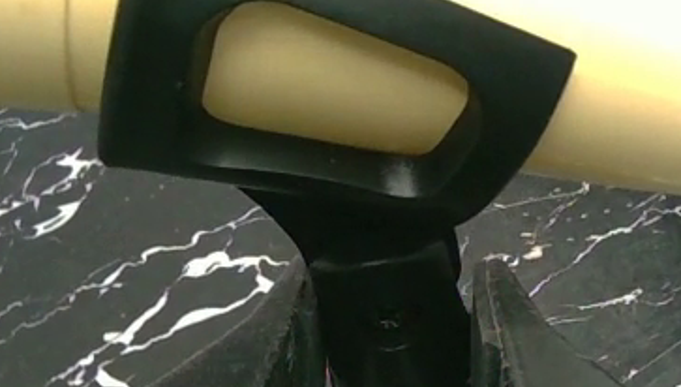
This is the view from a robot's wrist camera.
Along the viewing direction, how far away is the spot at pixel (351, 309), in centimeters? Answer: About 11.8 centimeters.
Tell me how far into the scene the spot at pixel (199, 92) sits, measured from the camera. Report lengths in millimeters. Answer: About 80 millimeters.
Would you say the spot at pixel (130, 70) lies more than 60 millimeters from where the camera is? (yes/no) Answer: Yes.
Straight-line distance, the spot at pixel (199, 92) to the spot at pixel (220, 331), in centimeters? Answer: About 28.2 centimeters.
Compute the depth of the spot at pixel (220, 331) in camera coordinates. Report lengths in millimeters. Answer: About 352 millimeters.
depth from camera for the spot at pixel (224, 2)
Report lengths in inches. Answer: About 2.9 inches.
